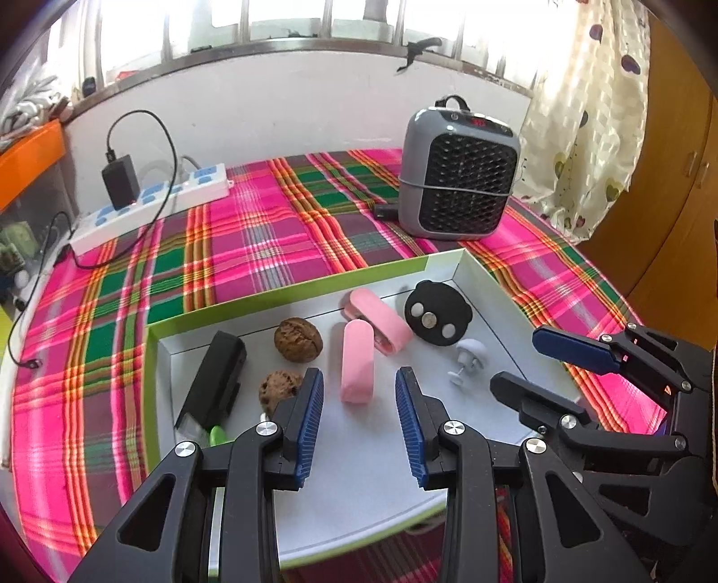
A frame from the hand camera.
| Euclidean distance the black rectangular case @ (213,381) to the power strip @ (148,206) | 27.9 cm |
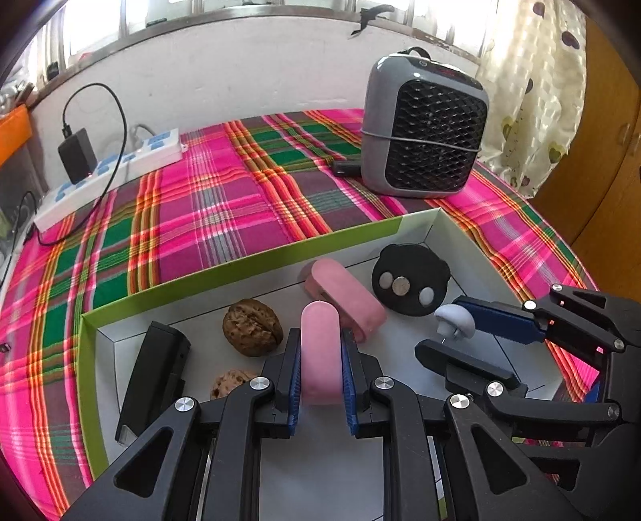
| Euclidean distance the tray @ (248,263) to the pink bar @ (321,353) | 5.6 cm |
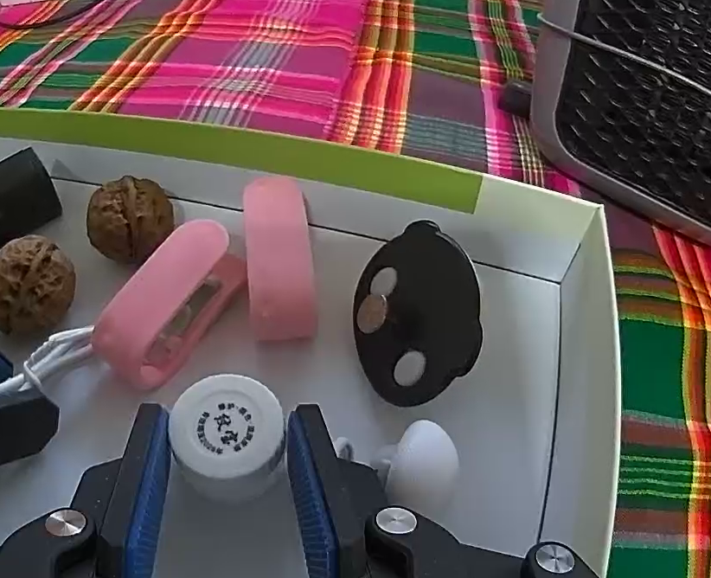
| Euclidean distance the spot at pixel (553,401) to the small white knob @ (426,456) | 5.4 cm |
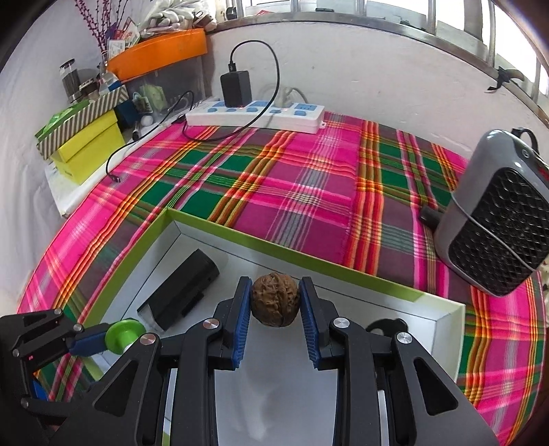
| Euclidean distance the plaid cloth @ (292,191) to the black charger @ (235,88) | 23.0 cm |
